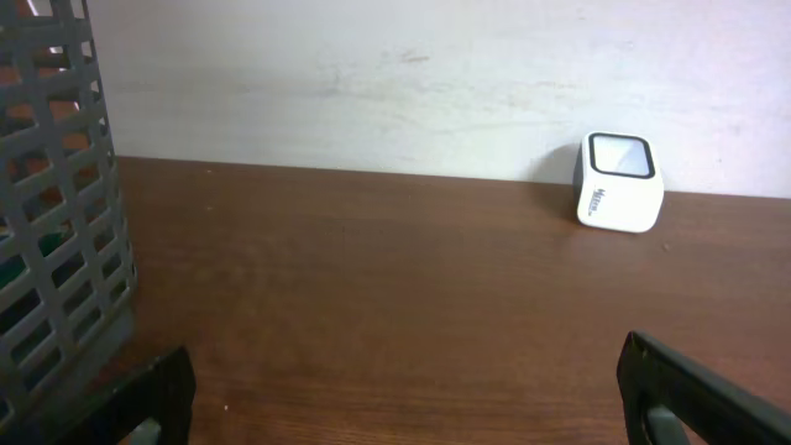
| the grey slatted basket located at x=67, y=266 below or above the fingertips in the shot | above |
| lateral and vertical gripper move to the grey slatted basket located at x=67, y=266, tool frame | left 20cm; down 6cm |
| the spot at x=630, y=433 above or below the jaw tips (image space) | below |
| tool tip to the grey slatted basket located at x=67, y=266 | 25cm |
